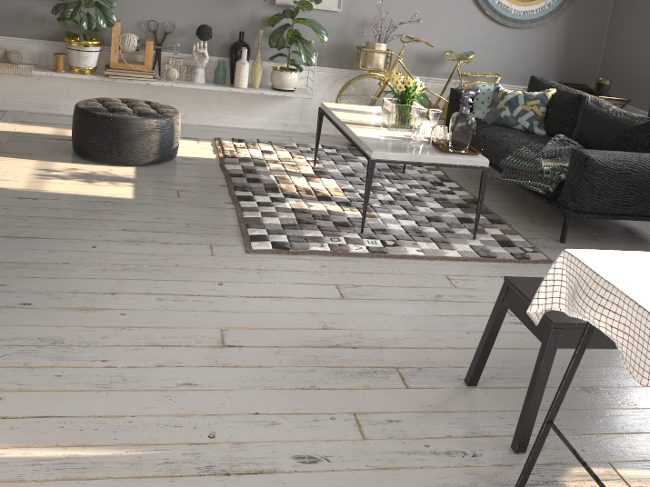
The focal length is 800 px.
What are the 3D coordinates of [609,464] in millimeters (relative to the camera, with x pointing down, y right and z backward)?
(732, 948, -2755)

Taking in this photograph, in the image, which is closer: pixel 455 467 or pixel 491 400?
pixel 455 467

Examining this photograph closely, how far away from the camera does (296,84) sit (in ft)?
22.0

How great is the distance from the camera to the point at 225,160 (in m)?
5.80

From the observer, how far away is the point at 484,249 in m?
4.62

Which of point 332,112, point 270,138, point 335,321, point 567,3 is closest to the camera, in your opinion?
point 335,321

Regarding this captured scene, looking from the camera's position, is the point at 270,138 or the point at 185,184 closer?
the point at 185,184

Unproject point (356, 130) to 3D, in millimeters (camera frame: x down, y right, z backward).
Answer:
(-700, 197, -4939)

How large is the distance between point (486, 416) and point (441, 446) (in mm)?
290

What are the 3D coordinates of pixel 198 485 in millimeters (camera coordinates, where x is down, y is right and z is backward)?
(689, -361, -2411)

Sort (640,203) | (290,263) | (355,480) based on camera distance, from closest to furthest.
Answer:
(355,480)
(290,263)
(640,203)

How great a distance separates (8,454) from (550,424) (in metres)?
1.59

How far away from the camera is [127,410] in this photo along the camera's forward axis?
2.72 m

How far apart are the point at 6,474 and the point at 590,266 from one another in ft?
5.65

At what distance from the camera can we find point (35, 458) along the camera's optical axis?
244 centimetres

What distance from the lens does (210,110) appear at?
6886 millimetres

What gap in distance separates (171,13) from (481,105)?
268 centimetres

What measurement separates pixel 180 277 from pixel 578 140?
326 centimetres

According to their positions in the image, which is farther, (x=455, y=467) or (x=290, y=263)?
(x=290, y=263)

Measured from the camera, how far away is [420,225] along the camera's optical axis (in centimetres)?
491

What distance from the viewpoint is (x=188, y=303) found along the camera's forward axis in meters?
3.53

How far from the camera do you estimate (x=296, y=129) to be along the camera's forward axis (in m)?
7.09

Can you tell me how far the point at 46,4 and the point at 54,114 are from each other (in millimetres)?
884
